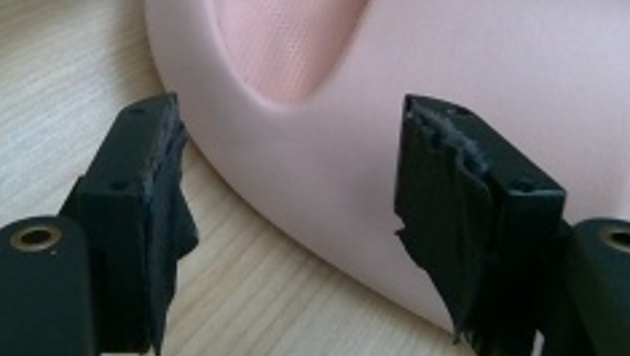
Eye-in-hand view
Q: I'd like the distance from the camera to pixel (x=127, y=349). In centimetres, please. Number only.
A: 8.1
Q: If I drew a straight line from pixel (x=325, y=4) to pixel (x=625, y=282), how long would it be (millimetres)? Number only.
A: 136
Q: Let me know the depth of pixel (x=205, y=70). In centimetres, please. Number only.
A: 15.4
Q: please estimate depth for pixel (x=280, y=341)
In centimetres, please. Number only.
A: 17.1
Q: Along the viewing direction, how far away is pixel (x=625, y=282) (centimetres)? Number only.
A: 6.9
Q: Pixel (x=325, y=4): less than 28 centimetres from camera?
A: Yes
